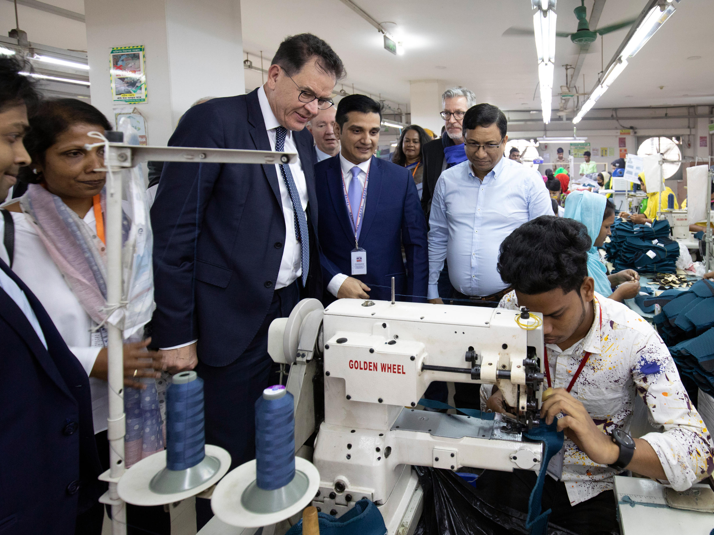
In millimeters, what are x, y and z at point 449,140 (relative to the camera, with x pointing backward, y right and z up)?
(-2920, 555, 759)

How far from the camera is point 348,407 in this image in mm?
1176

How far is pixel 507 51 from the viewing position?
7109 millimetres

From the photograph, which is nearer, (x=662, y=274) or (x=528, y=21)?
(x=662, y=274)

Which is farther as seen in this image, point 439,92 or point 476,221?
point 439,92

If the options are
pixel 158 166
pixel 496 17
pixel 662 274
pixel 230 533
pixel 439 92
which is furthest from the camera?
pixel 439 92

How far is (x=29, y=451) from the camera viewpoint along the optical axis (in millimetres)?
875

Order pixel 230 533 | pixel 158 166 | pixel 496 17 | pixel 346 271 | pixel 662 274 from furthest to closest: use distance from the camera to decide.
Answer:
pixel 496 17
pixel 662 274
pixel 346 271
pixel 158 166
pixel 230 533

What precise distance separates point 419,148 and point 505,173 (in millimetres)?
1094

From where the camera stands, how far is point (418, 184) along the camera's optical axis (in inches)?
121

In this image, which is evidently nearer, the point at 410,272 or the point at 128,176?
the point at 128,176

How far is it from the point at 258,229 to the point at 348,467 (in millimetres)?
738

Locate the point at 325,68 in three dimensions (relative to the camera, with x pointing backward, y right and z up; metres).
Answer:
(-1.62, -0.10, 0.65)

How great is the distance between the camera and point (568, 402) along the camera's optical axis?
113 centimetres

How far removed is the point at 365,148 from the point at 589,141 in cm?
1540

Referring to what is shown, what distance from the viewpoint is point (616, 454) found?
1.11 metres

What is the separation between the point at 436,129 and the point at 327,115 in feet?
24.4

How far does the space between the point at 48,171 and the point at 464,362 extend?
3.72 ft

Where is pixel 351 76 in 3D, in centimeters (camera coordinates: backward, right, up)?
(-898, -9, 347)

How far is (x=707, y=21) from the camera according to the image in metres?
5.80

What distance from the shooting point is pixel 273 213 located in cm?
154

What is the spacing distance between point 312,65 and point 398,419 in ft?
3.66

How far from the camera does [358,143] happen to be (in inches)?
82.3
